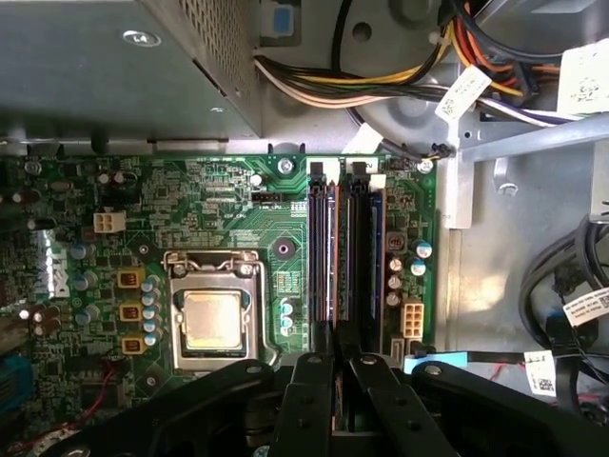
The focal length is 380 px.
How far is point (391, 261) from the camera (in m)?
0.189
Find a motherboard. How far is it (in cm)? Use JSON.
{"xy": [153, 270], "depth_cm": 20.1}
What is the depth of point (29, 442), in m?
0.213
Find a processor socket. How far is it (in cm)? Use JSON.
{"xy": [212, 326], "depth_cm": 20.1}
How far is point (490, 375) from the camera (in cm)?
22.4
